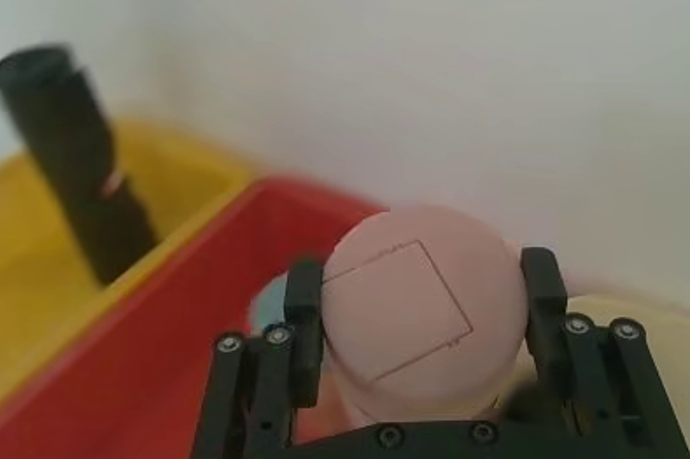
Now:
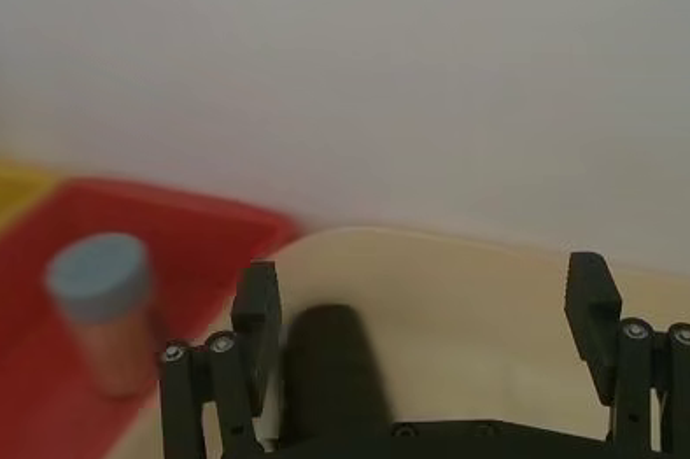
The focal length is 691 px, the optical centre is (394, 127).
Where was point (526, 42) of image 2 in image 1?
out of view
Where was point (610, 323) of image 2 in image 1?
on the gripper
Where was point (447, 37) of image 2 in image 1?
out of view
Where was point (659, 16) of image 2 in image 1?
out of view
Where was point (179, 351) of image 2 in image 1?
on the gripper
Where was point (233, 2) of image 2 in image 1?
out of view
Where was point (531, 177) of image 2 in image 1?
out of view
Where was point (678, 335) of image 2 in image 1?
on the gripper
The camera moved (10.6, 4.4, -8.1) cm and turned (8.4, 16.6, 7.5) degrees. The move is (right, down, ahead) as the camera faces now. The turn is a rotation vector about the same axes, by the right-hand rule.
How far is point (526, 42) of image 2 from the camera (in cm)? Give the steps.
Same point in image 1: out of view, so can't triangulate
Estimated depth ≈ 31.4 cm
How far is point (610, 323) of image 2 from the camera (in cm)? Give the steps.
Same point in image 1: it moves with the camera, so can't triangulate
Estimated depth ≈ 15.5 cm
